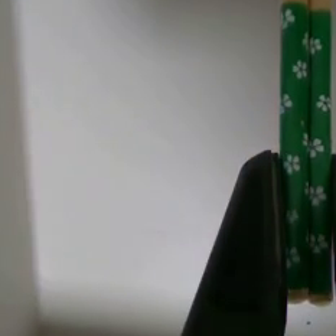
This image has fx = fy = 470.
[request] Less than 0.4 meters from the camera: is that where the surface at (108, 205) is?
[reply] Yes.
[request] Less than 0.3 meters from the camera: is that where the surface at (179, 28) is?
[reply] Yes.
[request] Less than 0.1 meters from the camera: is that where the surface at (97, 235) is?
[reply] No.
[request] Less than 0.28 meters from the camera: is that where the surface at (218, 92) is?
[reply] Yes.
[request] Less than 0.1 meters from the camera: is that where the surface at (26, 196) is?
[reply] No.
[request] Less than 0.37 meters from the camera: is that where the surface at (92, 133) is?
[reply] Yes.
